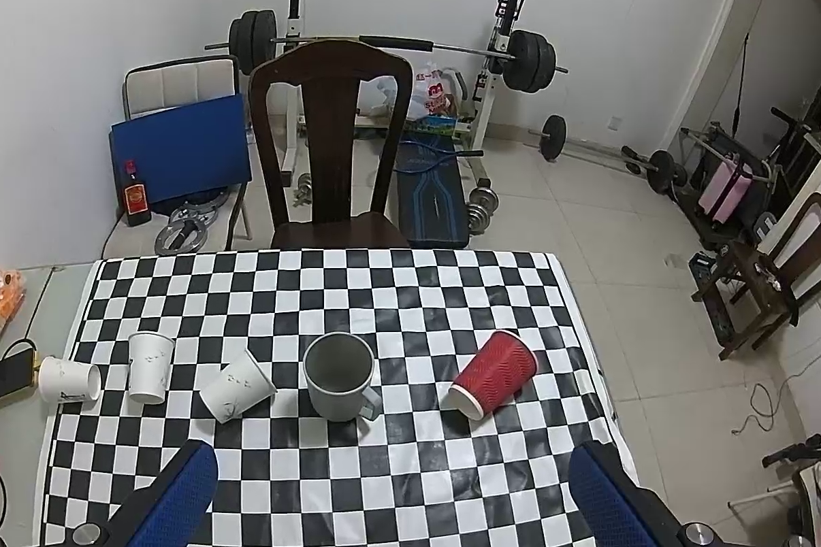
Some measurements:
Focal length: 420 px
If I nudge the white paper cup @ x=69, y=379 away from the red ribbed cup @ x=493, y=373, which way does it travel in the photo, left or right?
A: right
B: left

B

From the camera's view, which side of the grey mug should you push, left or right, to slide it away from the red ribbed cup @ x=493, y=373?
A: left
B: right

B

To crop away whatever lies beyond the white paper cup @ x=69, y=379, on the side opposite the grey mug, which edge of the image would you trim, left or right?
A: right
B: left

B

